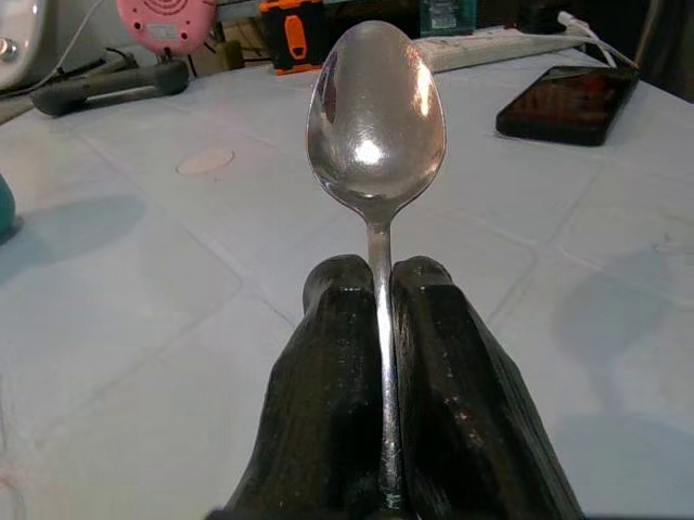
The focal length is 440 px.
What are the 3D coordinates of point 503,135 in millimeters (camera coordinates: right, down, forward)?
(113, -84, 316)

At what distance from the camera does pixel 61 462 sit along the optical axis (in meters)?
0.15

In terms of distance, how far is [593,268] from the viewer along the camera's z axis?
0.628ft

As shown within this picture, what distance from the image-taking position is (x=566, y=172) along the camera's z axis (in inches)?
10.31

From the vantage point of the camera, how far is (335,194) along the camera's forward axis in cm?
12.1

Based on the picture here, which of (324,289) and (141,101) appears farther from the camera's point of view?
(141,101)

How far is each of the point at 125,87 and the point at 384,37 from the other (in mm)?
572

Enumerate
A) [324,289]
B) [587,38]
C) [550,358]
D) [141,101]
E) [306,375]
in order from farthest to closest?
1. [141,101]
2. [587,38]
3. [550,358]
4. [324,289]
5. [306,375]

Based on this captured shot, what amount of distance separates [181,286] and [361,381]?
0.583 ft

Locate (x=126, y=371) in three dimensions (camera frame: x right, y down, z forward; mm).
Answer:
(-89, 48, 177)

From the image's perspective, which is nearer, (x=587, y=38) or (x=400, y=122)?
(x=400, y=122)

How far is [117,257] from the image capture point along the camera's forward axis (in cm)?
24.8

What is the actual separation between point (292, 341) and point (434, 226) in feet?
0.56

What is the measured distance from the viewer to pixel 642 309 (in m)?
0.17

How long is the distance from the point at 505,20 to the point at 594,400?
535 mm

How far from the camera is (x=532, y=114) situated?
12.26 inches

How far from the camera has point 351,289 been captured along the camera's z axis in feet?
0.27
